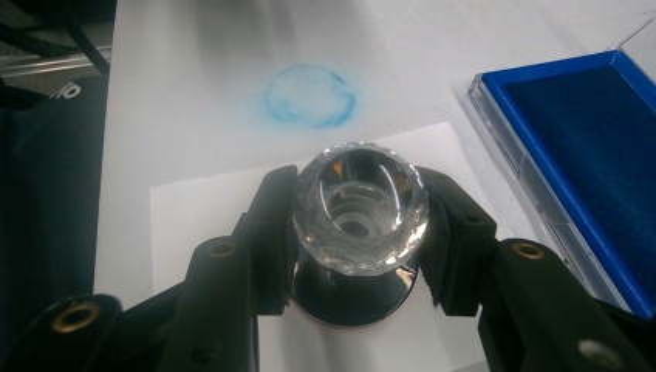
In this photo, of the surface at x=625, y=140 and the stamp at x=359, y=202, the one closer to the camera is the stamp at x=359, y=202.
By my estimate, the surface at x=468, y=45 is 21 cm from the camera.
A straight line from the surface at x=308, y=203 to the surface at x=625, y=140 would be 16 cm long.
